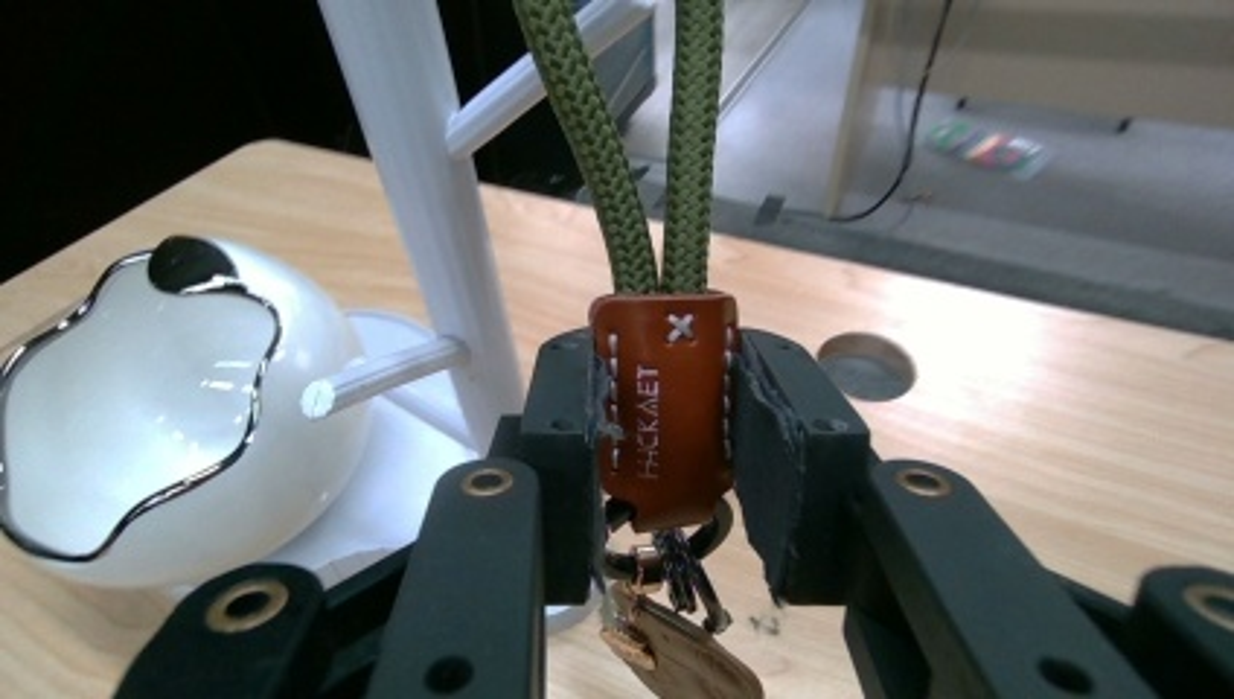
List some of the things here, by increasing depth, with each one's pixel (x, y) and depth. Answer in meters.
white metal stand: [394, 53]; 0.113 m
white ceramic bowl: [155, 432]; 0.283 m

